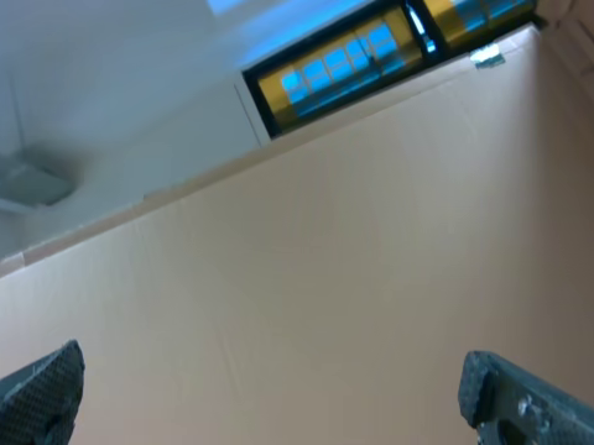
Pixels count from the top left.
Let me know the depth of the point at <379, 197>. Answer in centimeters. I'd say 69.6 cm.
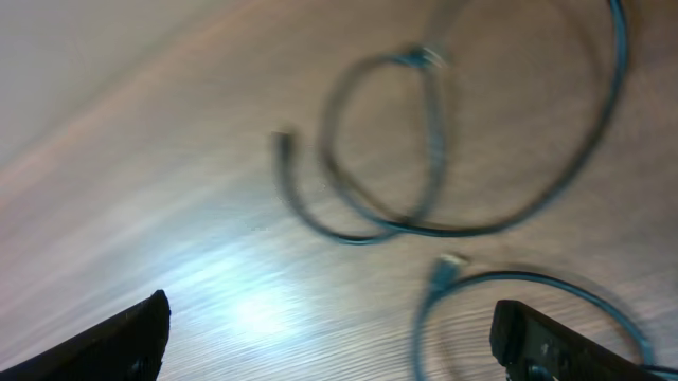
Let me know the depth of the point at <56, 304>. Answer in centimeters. I'd say 39.1 cm.
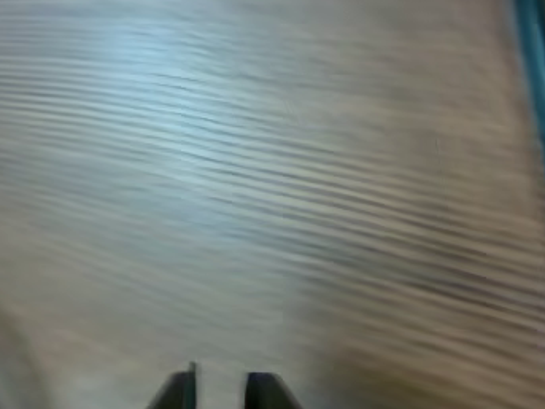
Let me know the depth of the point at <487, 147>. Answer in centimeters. I'd say 9.6 cm.
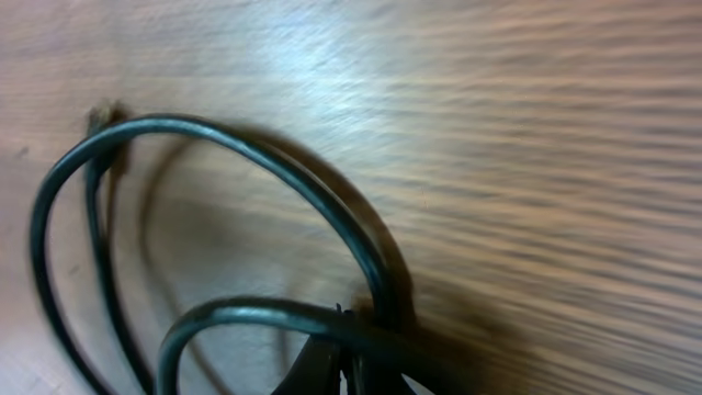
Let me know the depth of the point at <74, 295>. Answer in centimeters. I'd say 18.2 cm.
